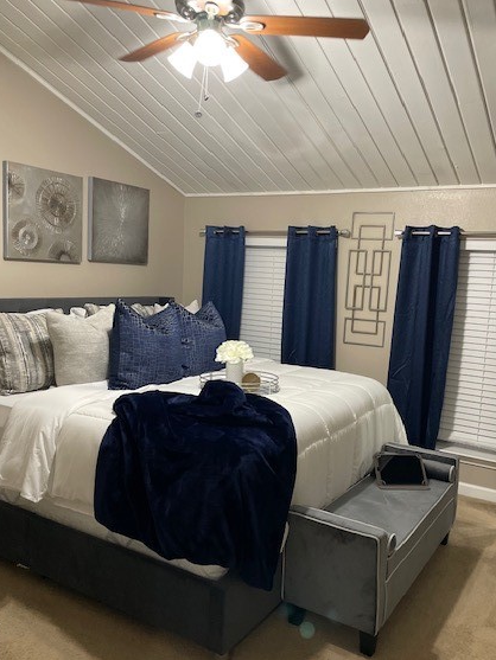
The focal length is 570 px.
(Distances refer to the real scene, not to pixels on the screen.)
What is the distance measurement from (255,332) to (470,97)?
2.64 m

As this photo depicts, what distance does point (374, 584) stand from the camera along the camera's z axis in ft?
7.26

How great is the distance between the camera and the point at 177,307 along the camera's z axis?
384 centimetres

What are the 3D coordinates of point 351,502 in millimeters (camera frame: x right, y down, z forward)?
(521, 870, 2831)

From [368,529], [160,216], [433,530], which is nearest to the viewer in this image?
[368,529]

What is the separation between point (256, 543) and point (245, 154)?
3.02m

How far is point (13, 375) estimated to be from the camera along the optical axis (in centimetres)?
301

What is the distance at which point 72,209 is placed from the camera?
163 inches

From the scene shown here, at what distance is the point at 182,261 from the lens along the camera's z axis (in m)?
5.27

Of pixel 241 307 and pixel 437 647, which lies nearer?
pixel 437 647

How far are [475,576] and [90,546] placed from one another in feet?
6.55

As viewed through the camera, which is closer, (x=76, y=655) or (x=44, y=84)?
(x=76, y=655)

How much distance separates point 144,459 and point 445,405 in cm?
276

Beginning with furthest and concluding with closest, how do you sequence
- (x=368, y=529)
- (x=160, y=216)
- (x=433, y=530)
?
(x=160, y=216), (x=433, y=530), (x=368, y=529)

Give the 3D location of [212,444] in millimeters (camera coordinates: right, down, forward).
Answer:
(-137, 452, 2228)

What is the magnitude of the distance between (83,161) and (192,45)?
1.95 meters

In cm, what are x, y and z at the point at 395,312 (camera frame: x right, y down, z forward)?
(109, -13, 418)

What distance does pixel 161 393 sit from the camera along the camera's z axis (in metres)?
2.59

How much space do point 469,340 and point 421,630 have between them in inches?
87.9

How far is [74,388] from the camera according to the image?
299 cm

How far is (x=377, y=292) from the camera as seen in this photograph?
170 inches

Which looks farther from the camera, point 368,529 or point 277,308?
point 277,308

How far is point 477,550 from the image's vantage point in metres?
3.27
